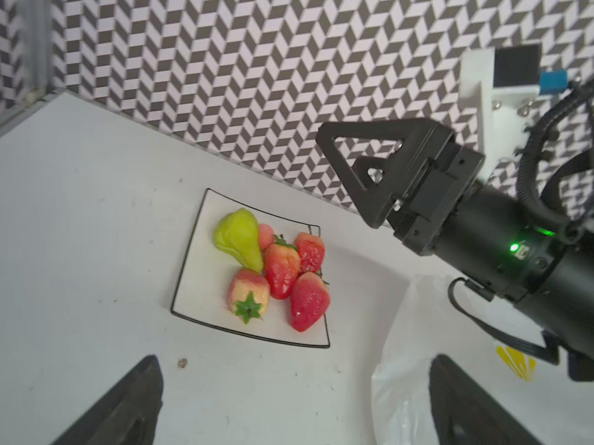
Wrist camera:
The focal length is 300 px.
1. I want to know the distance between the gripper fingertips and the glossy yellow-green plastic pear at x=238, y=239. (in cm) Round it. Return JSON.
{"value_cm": 36}
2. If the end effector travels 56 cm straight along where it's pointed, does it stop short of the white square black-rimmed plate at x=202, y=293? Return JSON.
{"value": false}
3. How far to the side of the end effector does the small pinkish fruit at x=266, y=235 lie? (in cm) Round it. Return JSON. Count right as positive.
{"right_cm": -3}
